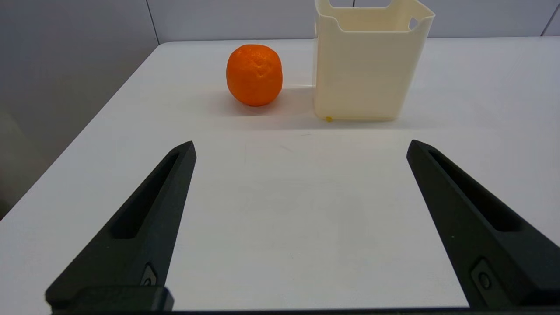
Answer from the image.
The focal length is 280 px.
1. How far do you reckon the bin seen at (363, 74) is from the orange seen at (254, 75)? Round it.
Approximately 13 centimetres.
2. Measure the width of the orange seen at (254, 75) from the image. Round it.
Approximately 7 centimetres.
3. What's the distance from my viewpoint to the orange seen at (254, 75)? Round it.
Approximately 34 centimetres.
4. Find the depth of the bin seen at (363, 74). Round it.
Approximately 31 centimetres.
